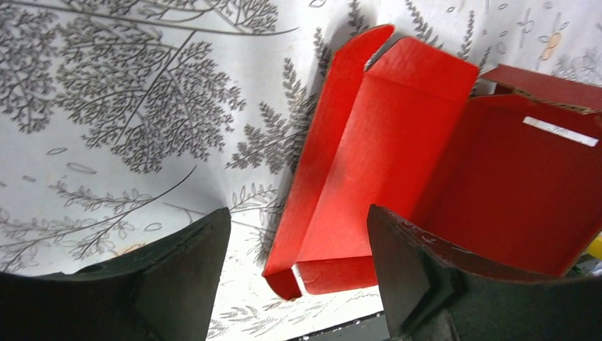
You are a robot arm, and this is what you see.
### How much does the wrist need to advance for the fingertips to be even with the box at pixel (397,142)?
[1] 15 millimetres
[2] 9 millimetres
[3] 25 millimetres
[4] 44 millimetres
4

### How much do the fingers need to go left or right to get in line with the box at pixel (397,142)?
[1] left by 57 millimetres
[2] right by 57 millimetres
2

